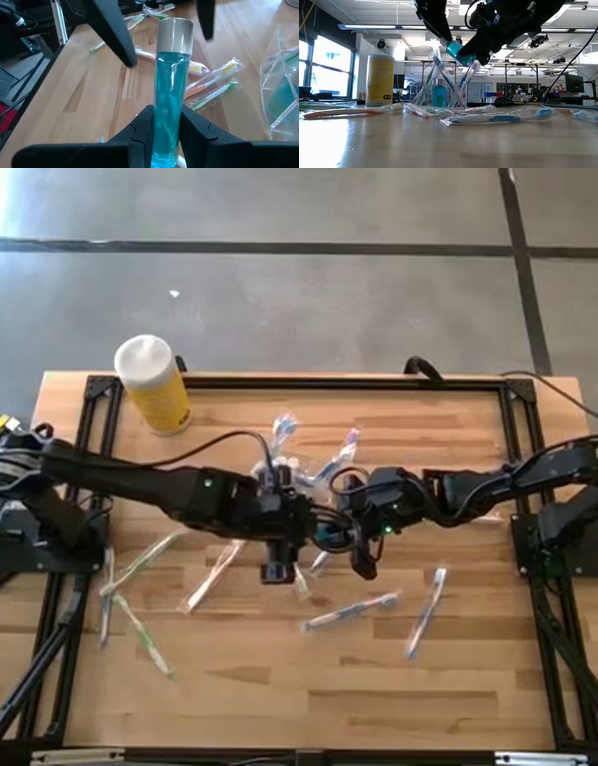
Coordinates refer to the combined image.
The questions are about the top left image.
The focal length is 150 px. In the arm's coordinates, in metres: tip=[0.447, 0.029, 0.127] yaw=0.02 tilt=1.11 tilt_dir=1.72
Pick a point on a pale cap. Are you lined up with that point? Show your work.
Pale cap: at (176, 28)
Spot straight below the gripper: (167, 109)
Error right in the picture ≈ 0.015 m
Error up in the picture ≈ 0.022 m
Picture right, in the arm's axes = (cos(yaw), sin(yaw)) = (cos(0.02), sin(0.02)) = (1.000, 0.020)
Picture up, in the arm's axes = (-sin(yaw), cos(yaw)) = (-0.020, 1.000)
Move = error right · picture right + error up · picture up = 0.015 · (1.000, 0.020) + 0.022 · (-0.020, 1.000) = (0.015, 0.022) m
New position = tip + move = (0.447, 0.029) + (0.015, 0.022) = (0.462, 0.051) m
Distance to move = √(0.015² + 0.022²) = 0.027 m
Lined up (within 0.02 m)? 0.027 ≥ 0.02, so no
